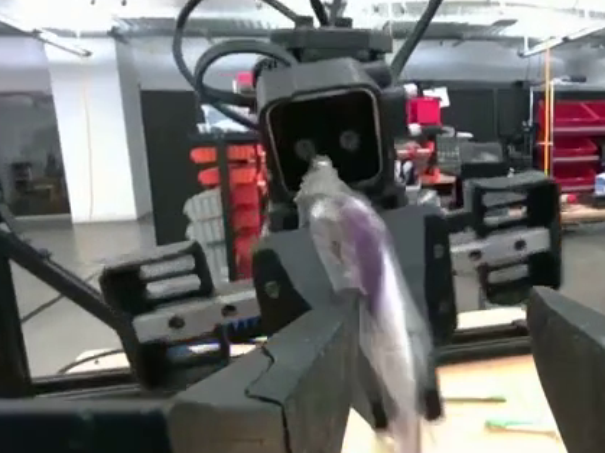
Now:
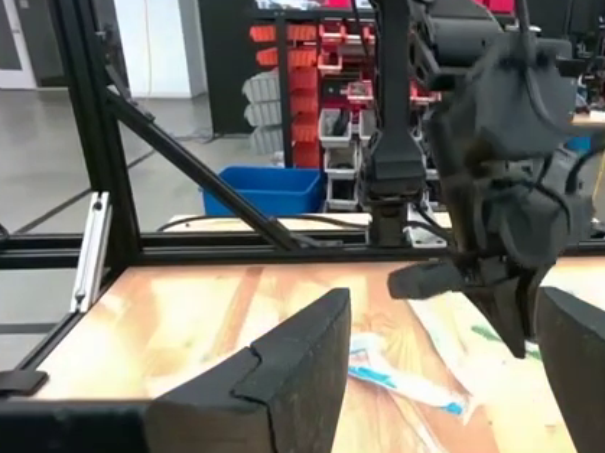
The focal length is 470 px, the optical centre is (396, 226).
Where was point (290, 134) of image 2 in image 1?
[234, 250]
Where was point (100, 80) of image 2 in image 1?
out of view
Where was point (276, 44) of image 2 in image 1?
[217, 163]
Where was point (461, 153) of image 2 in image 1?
moved
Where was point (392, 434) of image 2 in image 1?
out of view
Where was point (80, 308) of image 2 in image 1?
out of view
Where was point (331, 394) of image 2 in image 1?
on the gripper
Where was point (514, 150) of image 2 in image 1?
moved
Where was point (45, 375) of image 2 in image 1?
out of view
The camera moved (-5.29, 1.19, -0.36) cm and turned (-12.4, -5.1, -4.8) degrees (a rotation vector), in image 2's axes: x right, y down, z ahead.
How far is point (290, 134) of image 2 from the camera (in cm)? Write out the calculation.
In image 1: (234, 250)
Lens distortion: small
With the camera's turn undone = (234, 250) rotated by (12.4, 5.1, 4.8) degrees = (280, 136)
Parallax in x = 280 - 290 = -10 px
Pixels from centre = 280 - 396 = -116 px
Depth = (focal length × move right - pixels from centre × move ahead) / parallax = (470 × (-5.29) - (-116) × (-0.36)) / (-10) = (-2486.3 - 41.76) / (-10) = -2528.06 / (-10) = 252.8 cm
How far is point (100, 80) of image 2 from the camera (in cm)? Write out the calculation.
In image 1: out of view, so can't triangulate
Estimated depth ≈ 52.5 cm
